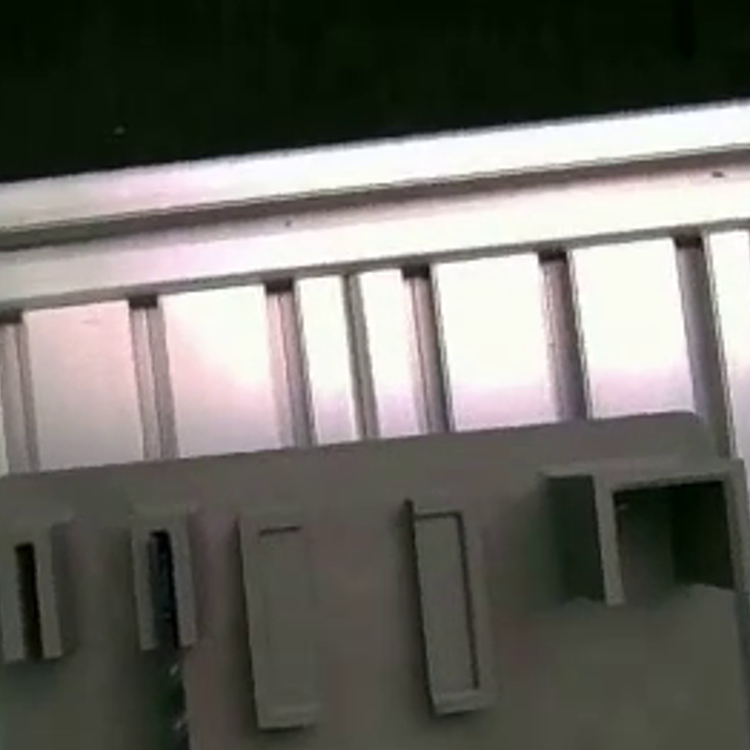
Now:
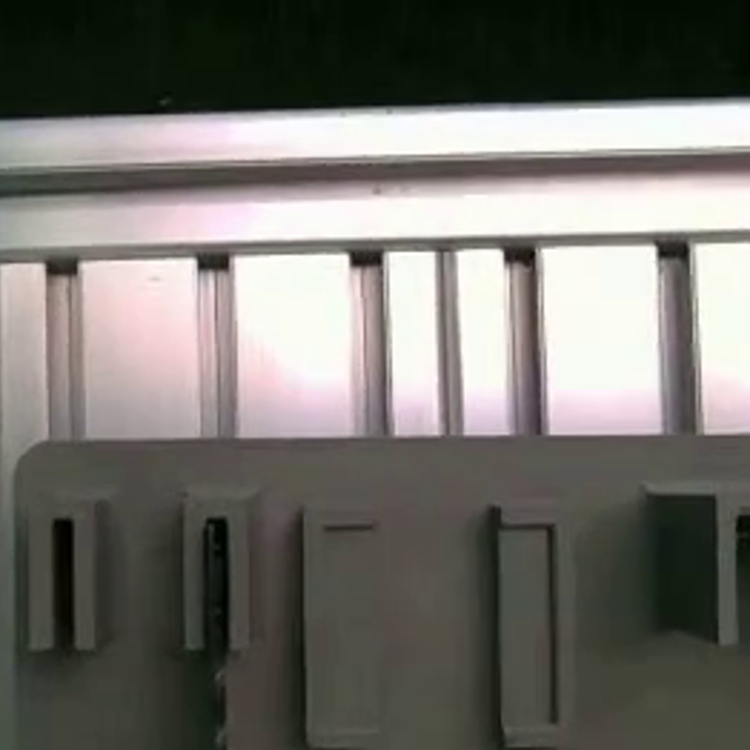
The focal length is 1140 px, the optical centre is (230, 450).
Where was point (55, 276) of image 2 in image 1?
[3, 325]
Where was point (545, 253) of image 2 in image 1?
[438, 268]
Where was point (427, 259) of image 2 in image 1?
[334, 282]
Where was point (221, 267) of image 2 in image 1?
[151, 305]
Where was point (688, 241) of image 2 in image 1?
[564, 247]
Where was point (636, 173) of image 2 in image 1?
[514, 190]
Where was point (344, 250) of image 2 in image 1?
[259, 281]
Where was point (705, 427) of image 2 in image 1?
[595, 413]
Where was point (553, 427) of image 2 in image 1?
[460, 424]
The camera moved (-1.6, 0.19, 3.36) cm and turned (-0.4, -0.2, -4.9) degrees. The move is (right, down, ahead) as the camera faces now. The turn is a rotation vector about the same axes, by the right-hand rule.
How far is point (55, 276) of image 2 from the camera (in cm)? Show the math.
Match in image 1: (3, 325)
Lens distortion: small
With the camera's turn undone = (3, 325) rotated by (0.4, 0.2, 4.9) degrees = (19, 298)
Parallax in x = 19 - 55 = -36 px
Pixels from centre = 19 - 230 = -211 px
Depth = (focal length * move right - pixels from centre * move ahead) / parallax = (1140 * (-1.6) - (-211) * 3.36) / (-36) = (-1824 - (-708.96)) / (-36) = -1115.04 / (-36) = 31.0 cm
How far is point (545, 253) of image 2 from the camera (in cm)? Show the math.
Match in image 1: (438, 268)
Lens distortion: small
With the camera's turn undone = (438, 268) rotated by (0.4, 0.2, 4.9) degrees = (457, 278)
Parallax in x = 457 - 545 = -88 px
Pixels from centre = 457 - 230 = 227 px
Depth = (focal length * move right - pixels from centre * move ahead) / parallax = (1140 * (-1.6) - 227 * 3.36) / (-88) = (-1824 - 762.72) / (-88) = -2586.72 / (-88) = 29.4 cm
